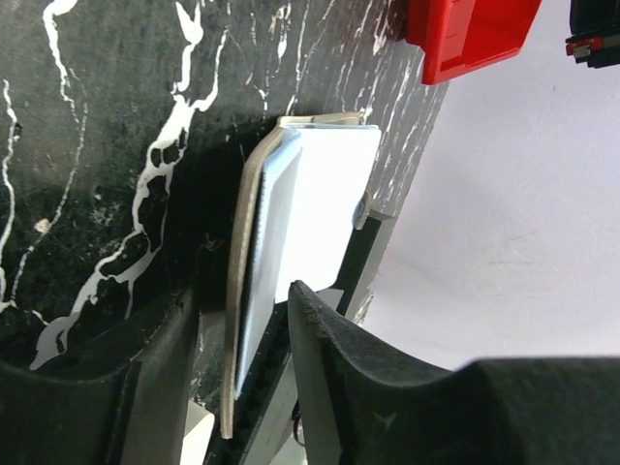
Query: how far to the red tray seen at (471,33) from the fingertips
Report lengths in centimeters.
Result: 27.3 centimetres
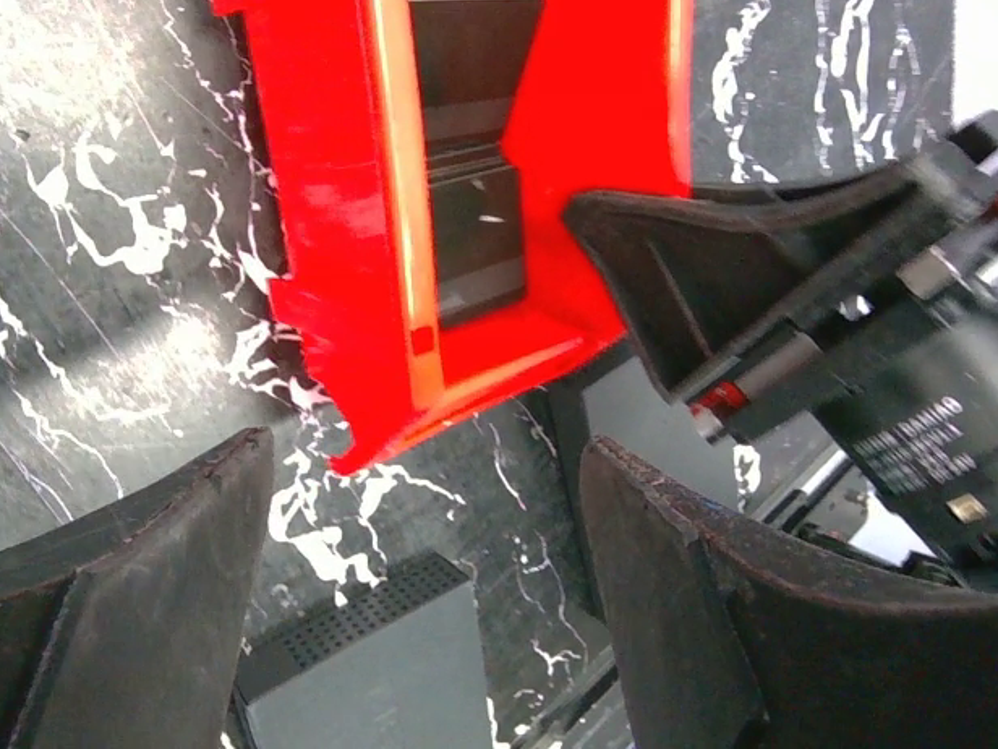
Query: how far to the red tray seen at (597,133) from the fingertips
Report lengths in centimeters.
Result: 14.1 centimetres
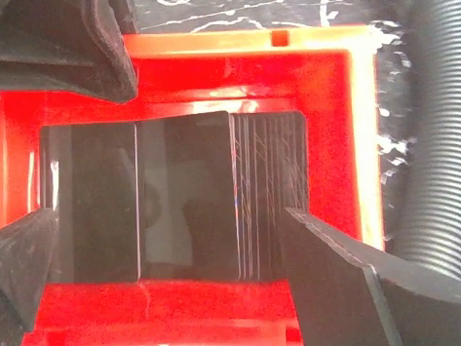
Query: how far to the red tray seen at (300,69) from the fingertips
Report lengths in centimeters.
Result: 8.5 centimetres
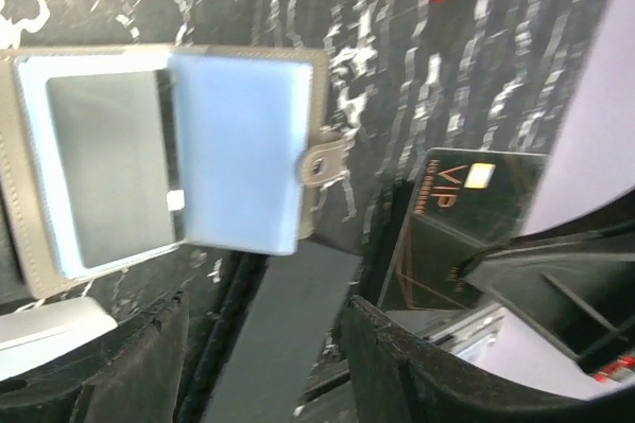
Query: how far to the card holder seen at (165,147) from the fingertips
Report lengths in centimeters.
Result: 10.5 centimetres
